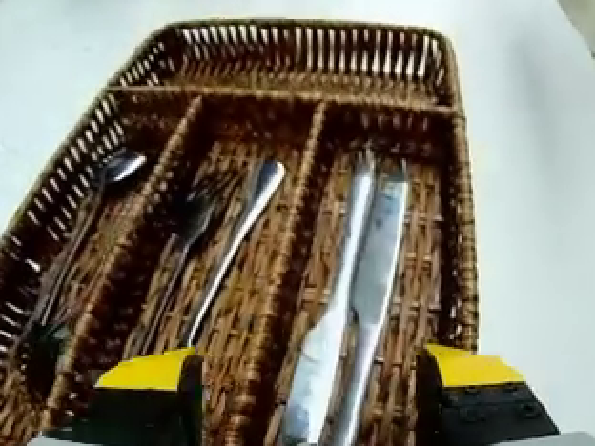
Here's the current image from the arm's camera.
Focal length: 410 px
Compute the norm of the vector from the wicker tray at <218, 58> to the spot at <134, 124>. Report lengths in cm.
roughly 10.4 cm
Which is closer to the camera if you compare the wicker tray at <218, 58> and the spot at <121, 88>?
the spot at <121, 88>
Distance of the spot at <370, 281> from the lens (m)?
roughly 0.213 m
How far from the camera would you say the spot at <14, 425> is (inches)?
roughly 6.7 in
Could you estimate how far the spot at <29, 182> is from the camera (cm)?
roughly 29.0 cm
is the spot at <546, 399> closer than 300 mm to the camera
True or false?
true
